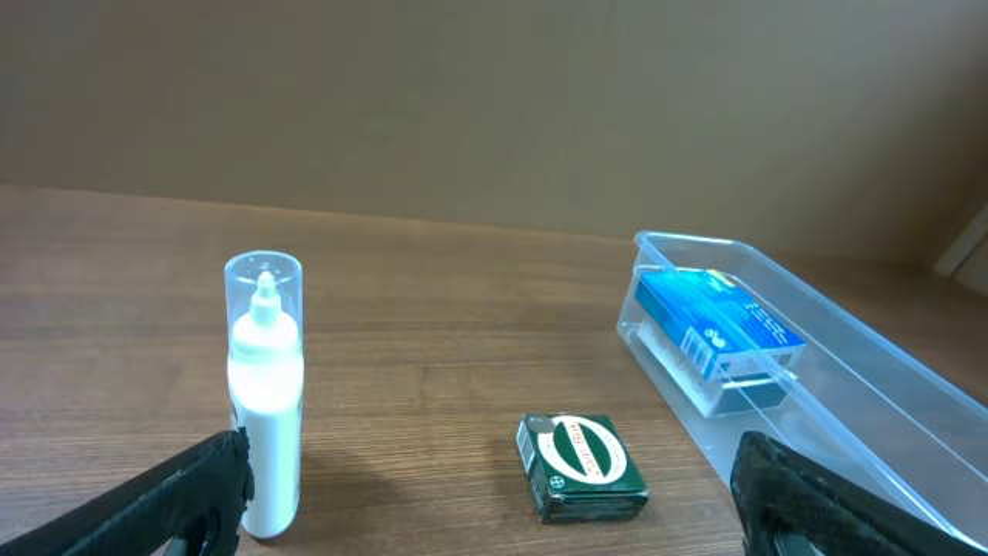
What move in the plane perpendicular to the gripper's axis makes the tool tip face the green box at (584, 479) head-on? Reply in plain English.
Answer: Roughly 0.051 m to the right and 0.156 m down.
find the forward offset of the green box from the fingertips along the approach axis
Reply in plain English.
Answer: 0.136 m along the approach axis.
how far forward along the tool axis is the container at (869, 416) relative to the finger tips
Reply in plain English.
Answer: 0.215 m ahead.
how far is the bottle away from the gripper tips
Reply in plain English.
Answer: The bottle is 0.138 m away.
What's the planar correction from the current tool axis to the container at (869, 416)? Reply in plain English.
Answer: Aligning the claw with the container at (869, 416) in the tool frame takes 0.277 m to the right and 0.180 m down.
